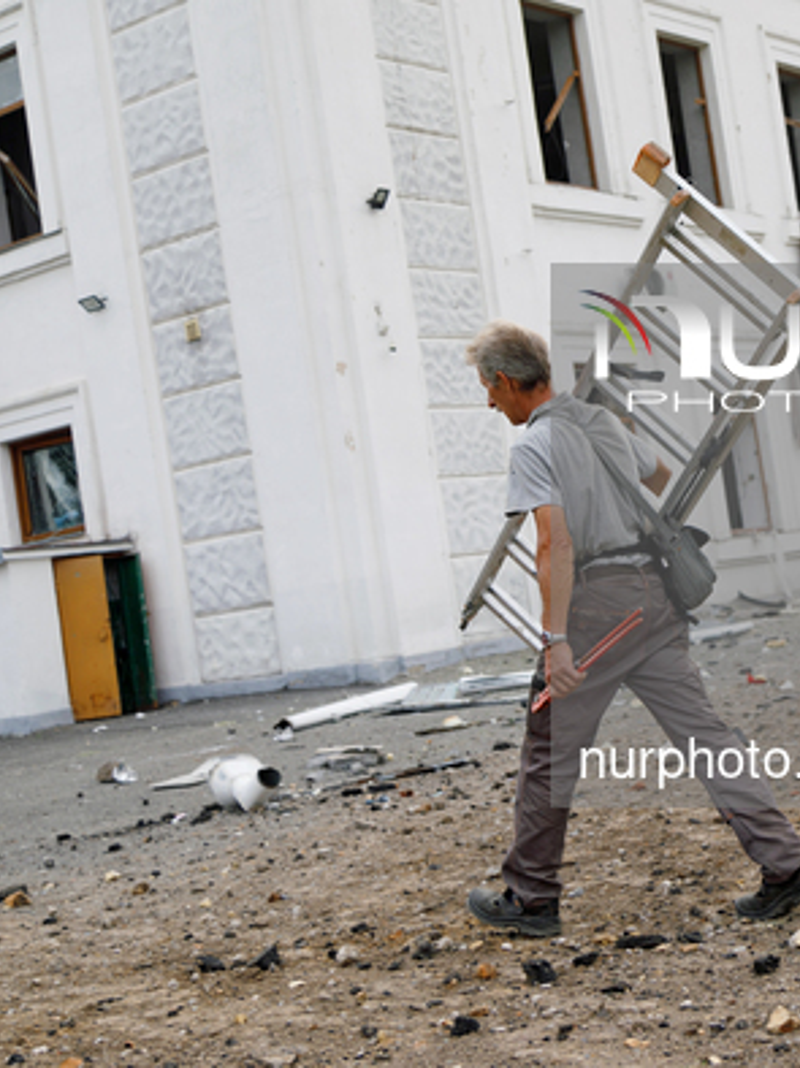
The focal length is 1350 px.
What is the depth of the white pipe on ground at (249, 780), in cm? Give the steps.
Opposite edges: (208, 782), (280, 782)
Actual span ≈ 34.0 cm
Apparent span = 280 - 208 = 72 px
Depth = focal length × actual span / apparent span = 1350 × 34.0 / 72 = 637.5 cm
